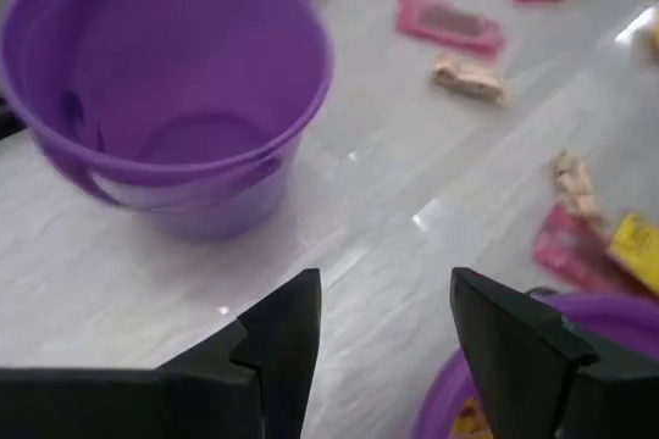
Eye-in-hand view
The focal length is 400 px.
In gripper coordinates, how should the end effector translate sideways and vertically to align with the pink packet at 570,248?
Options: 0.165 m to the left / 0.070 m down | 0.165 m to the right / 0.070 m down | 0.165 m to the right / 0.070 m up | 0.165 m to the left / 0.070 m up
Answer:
0.165 m to the right / 0.070 m down
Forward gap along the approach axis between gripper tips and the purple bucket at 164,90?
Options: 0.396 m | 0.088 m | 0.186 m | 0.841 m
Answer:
0.186 m
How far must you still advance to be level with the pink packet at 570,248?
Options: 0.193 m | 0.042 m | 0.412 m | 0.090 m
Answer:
0.193 m
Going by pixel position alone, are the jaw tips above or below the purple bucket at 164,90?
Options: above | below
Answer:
below
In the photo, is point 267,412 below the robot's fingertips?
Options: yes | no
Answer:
yes
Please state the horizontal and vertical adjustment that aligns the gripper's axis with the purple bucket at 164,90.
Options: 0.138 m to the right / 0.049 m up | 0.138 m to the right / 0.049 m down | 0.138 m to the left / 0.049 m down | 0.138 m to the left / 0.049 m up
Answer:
0.138 m to the left / 0.049 m up
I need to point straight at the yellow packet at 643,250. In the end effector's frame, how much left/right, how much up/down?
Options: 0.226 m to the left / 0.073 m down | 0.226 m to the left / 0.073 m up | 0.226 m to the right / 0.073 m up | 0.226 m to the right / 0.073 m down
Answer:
0.226 m to the right / 0.073 m down
